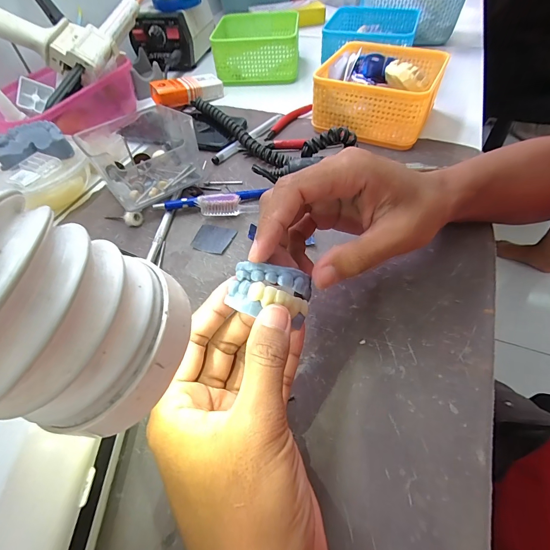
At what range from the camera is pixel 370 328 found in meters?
0.236

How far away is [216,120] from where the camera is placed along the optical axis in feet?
1.309

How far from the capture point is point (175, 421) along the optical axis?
149 mm

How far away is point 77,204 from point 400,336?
0.340 m

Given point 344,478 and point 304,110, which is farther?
point 304,110

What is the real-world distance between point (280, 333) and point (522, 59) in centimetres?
125.9

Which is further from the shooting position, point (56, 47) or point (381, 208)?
point (56, 47)

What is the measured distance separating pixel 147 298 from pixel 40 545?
11.5 cm

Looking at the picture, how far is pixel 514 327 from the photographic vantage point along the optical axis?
121.7 centimetres

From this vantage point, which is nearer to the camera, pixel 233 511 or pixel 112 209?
pixel 233 511

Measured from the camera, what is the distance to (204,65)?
1.802ft

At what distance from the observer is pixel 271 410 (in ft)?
0.447

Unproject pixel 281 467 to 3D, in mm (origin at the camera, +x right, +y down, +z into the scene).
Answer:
(2, 72, 125)

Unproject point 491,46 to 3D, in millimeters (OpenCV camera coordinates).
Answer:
(627, -665, 913)

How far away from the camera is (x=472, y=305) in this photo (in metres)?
0.243

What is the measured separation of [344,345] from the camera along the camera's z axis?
9.02 inches

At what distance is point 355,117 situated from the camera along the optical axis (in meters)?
0.364

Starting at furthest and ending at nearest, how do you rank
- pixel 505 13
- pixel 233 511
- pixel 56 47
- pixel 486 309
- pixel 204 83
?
pixel 505 13 → pixel 204 83 → pixel 56 47 → pixel 486 309 → pixel 233 511

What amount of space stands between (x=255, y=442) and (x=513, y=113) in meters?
1.367

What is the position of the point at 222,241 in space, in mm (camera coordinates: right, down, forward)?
(-48, -31, 293)

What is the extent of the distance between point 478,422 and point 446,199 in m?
0.138

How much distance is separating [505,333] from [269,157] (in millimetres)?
1284

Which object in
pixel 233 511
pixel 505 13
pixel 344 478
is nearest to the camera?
pixel 233 511
